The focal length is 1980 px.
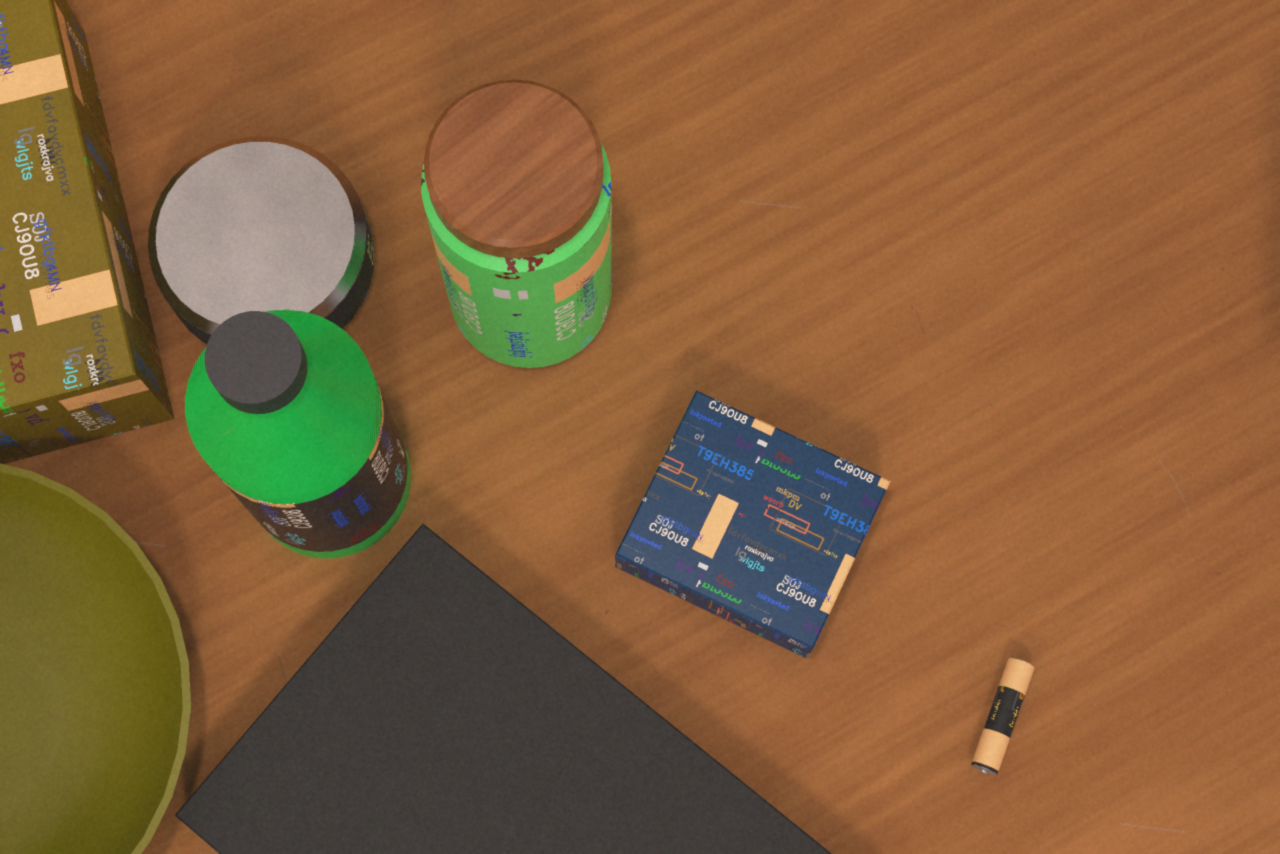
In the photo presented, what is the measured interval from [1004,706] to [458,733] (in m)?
0.207

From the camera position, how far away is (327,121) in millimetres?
817

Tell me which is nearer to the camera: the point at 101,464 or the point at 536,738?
the point at 536,738

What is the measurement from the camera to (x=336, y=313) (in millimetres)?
771

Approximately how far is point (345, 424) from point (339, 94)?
219 millimetres

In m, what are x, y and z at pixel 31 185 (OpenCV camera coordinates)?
(-0.227, -0.090, 0.737)

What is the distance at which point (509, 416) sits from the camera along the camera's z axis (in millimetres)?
787

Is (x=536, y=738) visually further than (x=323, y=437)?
Yes

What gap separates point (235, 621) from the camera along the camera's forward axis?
765mm

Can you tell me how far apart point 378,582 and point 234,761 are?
0.084 meters

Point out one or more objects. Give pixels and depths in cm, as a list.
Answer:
- box (751,524): 74.9 cm
- bottle (299,431): 63.8 cm

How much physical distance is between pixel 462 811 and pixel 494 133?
24.8 cm

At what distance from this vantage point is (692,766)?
2.395 feet

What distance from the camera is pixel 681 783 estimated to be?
0.728m

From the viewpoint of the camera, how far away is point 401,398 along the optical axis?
78.8cm

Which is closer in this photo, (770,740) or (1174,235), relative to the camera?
(770,740)

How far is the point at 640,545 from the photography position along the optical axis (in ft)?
2.448

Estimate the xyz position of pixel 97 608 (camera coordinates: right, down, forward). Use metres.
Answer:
(-0.207, 0.069, 0.754)
